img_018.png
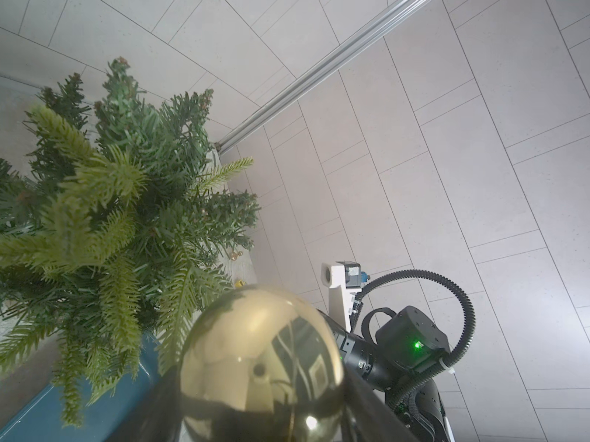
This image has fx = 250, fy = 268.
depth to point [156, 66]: 497 mm.
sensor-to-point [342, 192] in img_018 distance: 754 mm.
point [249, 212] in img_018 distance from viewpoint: 150 mm.
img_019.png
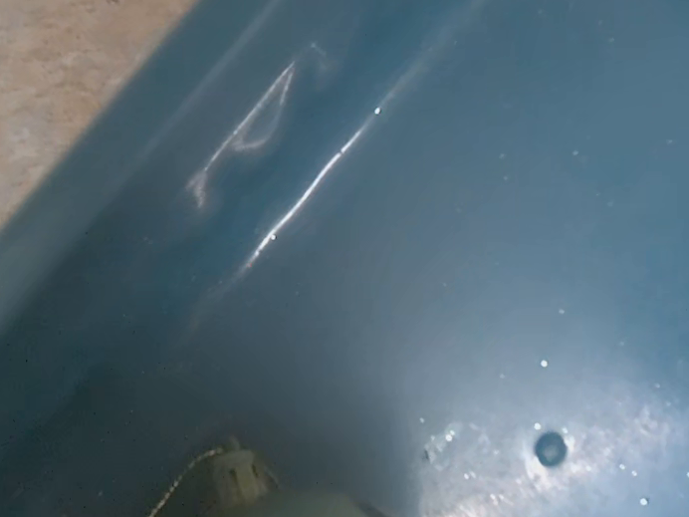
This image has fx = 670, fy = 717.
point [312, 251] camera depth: 117 mm.
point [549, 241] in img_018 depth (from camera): 612 mm.
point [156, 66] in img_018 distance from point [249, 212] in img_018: 530 mm.
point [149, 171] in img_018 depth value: 150 mm.
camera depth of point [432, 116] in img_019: 119 mm.
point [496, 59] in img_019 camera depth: 120 mm.
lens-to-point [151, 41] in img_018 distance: 449 mm.
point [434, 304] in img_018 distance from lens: 689 mm.
